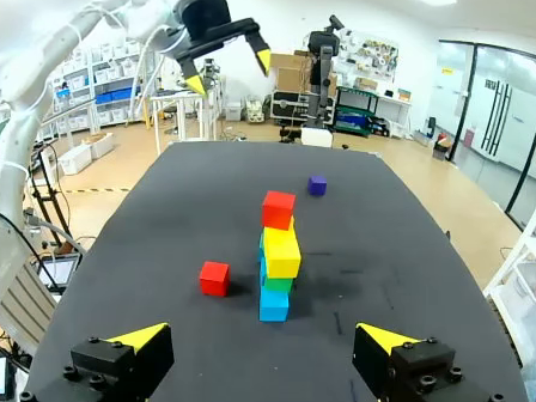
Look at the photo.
Q: With fake shallow focus locked on the nearest part of the scene, which of the purple cube seen at (316, 187) or the red cube seen at (279, 202) would look crisper?
A: the red cube
Q: Would a stick that only spans the distance from the camera to the purple cube seen at (316, 187) be long enough to touch the yellow cube seen at (281, 247) from the camera?
A: yes
